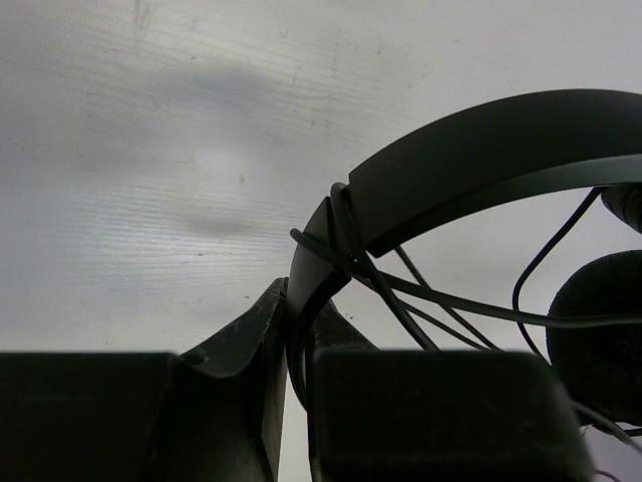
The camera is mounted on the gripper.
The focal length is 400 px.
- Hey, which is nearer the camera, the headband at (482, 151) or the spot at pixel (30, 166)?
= headband at (482, 151)
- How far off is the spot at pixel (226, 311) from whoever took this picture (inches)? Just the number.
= 10.5
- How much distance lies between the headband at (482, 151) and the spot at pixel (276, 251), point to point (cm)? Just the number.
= 20.5
